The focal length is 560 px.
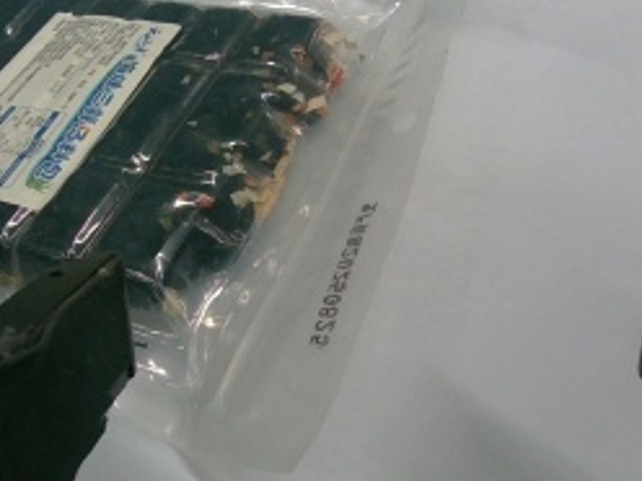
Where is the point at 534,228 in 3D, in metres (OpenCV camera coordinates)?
(0.066, -0.004, 0.171)

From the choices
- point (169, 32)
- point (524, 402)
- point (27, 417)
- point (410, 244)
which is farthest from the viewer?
point (169, 32)

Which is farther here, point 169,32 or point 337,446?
point 169,32

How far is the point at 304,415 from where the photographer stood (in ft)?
0.493

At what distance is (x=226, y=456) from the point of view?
0.480ft

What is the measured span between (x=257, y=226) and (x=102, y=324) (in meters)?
0.095

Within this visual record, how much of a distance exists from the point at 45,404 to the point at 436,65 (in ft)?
0.622

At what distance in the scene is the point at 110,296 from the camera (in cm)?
8.4

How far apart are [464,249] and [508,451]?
6.0 cm

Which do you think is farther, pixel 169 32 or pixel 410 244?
pixel 169 32

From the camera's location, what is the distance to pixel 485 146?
0.192 metres

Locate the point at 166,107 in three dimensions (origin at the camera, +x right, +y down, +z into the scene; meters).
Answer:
(-0.052, -0.045, 0.193)

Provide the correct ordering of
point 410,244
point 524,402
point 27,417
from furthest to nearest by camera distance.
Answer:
point 410,244 → point 524,402 → point 27,417

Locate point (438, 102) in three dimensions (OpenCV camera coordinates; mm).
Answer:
(44, -51, 207)

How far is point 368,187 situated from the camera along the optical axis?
18.8 cm

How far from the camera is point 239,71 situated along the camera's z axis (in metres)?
0.202

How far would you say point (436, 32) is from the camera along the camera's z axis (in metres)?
0.229

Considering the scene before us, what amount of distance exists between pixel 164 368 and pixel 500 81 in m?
0.155

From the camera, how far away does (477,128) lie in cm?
19.7

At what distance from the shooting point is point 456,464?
0.136 m

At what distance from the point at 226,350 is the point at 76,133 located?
0.092 meters

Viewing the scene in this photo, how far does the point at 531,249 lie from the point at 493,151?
0.134 ft

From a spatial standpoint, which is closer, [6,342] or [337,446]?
[6,342]
